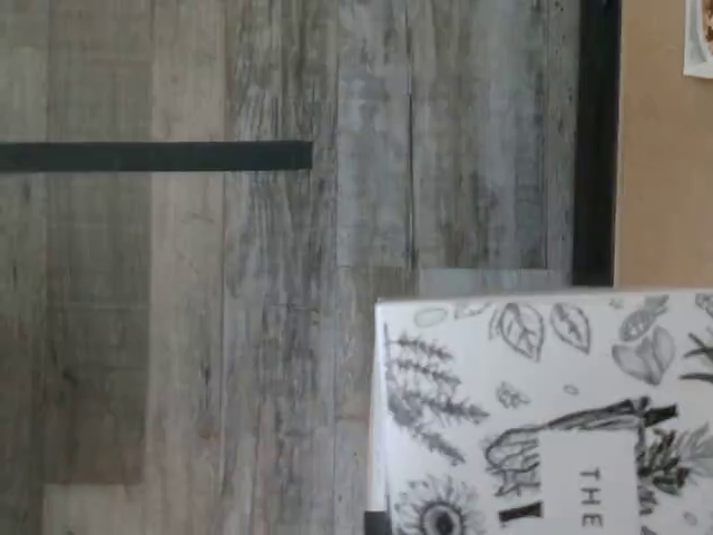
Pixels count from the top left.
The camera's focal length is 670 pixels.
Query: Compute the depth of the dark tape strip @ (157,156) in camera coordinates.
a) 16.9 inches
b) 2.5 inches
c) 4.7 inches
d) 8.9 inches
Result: a) 16.9 inches
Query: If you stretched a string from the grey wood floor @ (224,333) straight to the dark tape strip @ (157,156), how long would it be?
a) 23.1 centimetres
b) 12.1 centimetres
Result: b) 12.1 centimetres
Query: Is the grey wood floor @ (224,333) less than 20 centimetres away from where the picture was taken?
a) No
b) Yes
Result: a) No
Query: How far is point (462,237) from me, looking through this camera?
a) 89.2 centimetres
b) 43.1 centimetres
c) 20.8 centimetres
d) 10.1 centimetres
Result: b) 43.1 centimetres
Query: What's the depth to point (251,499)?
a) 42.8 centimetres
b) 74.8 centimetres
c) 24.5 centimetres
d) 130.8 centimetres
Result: a) 42.8 centimetres
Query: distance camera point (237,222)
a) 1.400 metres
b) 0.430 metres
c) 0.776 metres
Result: b) 0.430 metres
